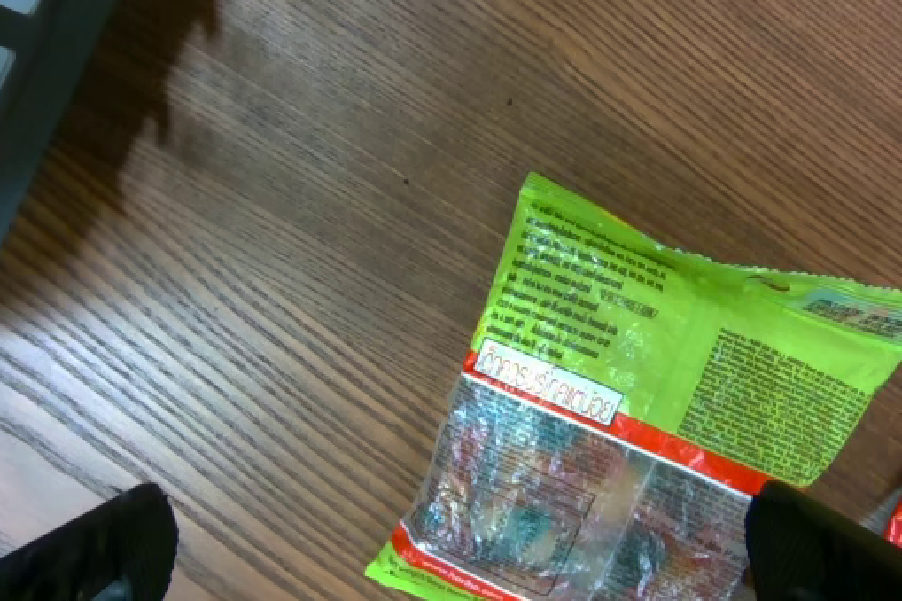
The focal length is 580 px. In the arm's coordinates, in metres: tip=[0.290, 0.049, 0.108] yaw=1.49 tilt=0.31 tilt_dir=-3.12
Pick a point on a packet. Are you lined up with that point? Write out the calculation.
Packet: pixel (672, 378)
Going straight down, the gripper lands at: (472, 363)
Gap right in the image ≈ 0.066 m
Gap up in the image ≈ -0.001 m
Image right, in the arm's axes = (cos(yaw), sin(yaw)) = (cos(1.49), sin(1.49)) = (0.081, 0.997)
Image up, in the arm's axes = (-sin(yaw), cos(yaw)) = (-0.997, 0.081)
Move = gap right · image right + gap up · image up = 0.066 · (0.081, 0.997) + (-0.001) · (-0.997, 0.081) = (0.006, 0.066) m
Goal = tip + move = (0.290, 0.049) + (0.006, 0.066) = (0.296, 0.115) m
Distance to move = √(0.006² + 0.066²) = 0.066 m
Lined up (within 0.02 m)? 0.066 ≥ 0.02, so no
